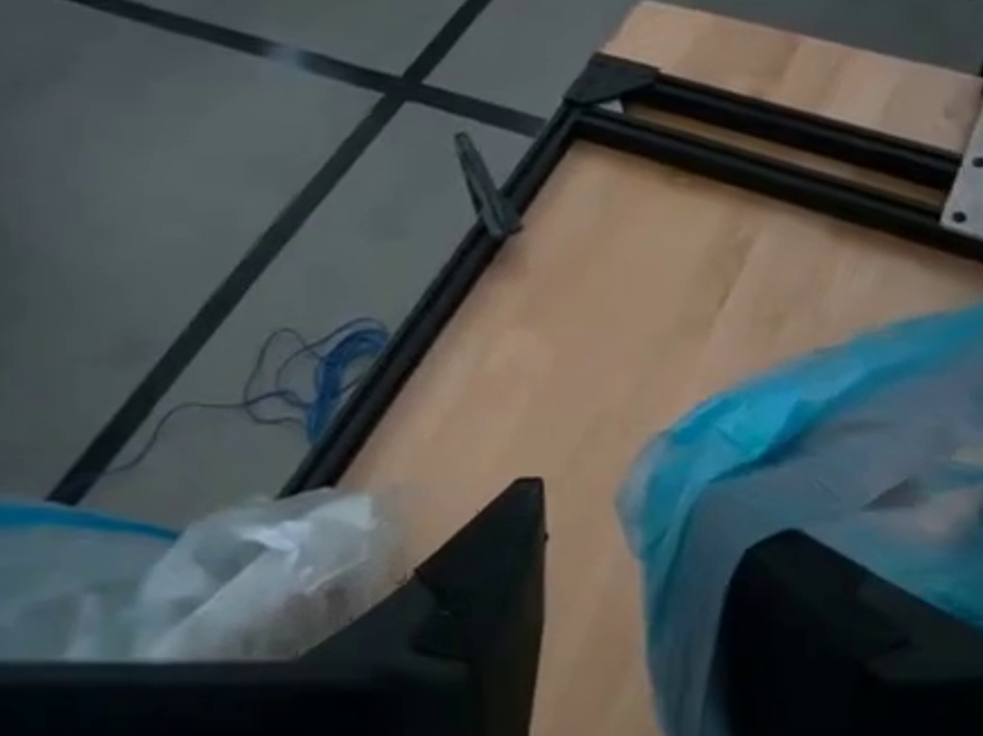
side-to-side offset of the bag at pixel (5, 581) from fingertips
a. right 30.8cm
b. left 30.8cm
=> b
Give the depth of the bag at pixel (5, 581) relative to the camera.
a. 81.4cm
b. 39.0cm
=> b
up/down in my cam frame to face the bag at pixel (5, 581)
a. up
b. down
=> b
